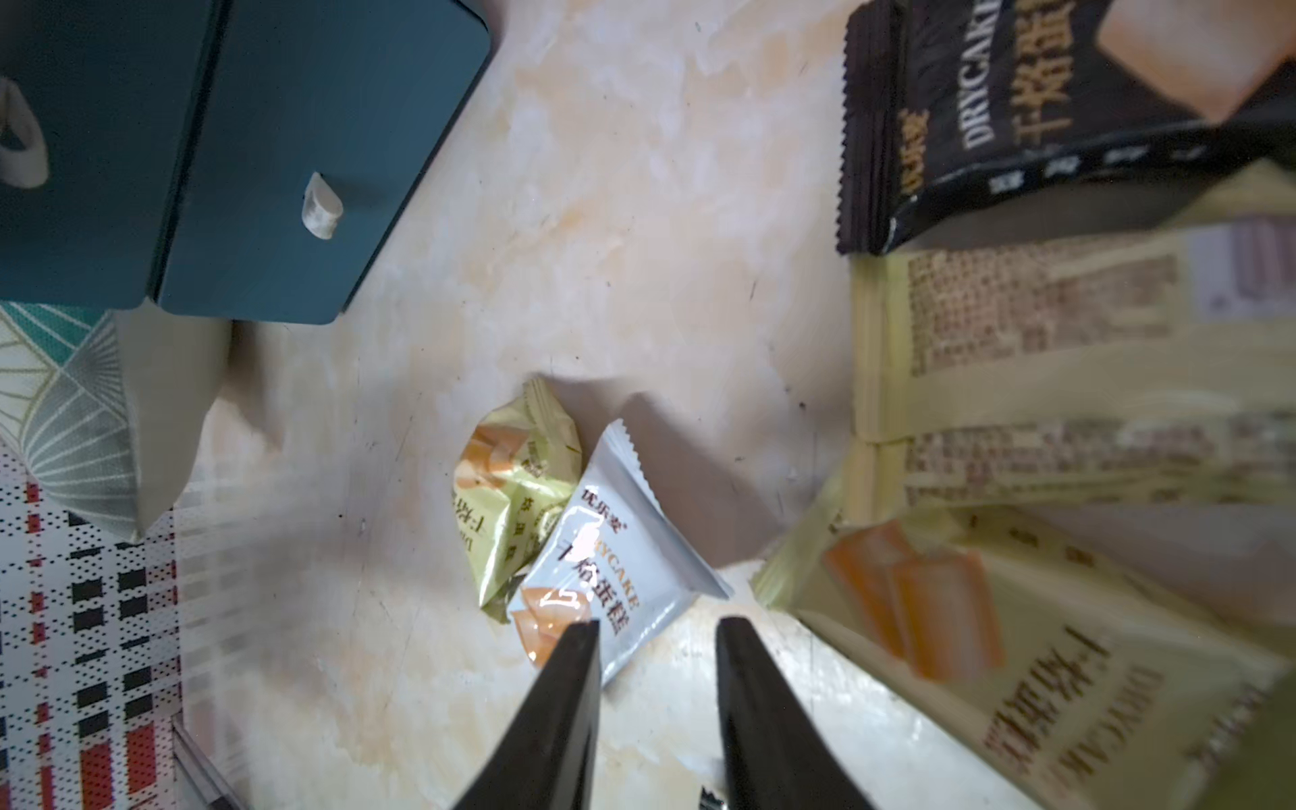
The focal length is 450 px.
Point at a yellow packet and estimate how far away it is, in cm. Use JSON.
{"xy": [1082, 676], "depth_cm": 7.7}
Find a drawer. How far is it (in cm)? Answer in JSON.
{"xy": [339, 88], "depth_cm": 16.9}
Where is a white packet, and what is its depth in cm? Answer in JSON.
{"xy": [618, 569], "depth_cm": 12.7}
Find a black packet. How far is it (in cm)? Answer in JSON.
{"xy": [1050, 119], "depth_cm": 7.5}
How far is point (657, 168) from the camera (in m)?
0.14
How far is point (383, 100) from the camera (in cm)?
17.9
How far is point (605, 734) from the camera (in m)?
0.16
